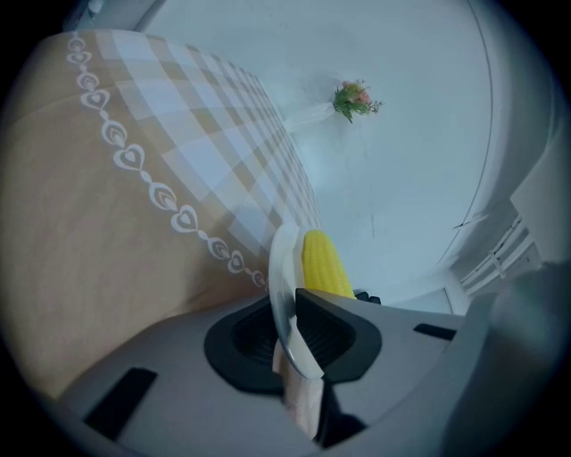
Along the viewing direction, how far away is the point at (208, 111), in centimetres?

9.9

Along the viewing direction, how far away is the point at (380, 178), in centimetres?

60.4

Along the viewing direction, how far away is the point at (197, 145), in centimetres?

8.3

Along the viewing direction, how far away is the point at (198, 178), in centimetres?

8.0

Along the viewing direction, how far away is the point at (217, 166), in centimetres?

9.9

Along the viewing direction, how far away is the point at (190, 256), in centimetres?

6.3

